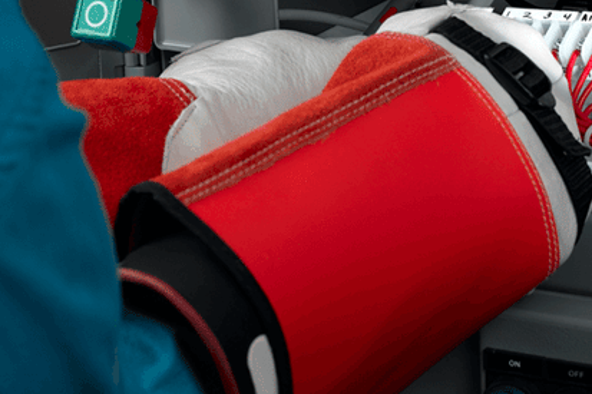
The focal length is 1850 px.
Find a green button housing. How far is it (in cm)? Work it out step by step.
Position in the image: (106, 19)
Edges: (75, 15), (138, 25)
Size in the image = √((138 - 75)² + (25 - 15)²) = 64 px
Actual size ≈ 3.2 cm
Depth = focal length × actual size / size in the image = 1850 × 3.2 / 64 = 92.5 cm
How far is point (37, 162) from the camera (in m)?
0.552
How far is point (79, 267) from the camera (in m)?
0.568
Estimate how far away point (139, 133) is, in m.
0.769
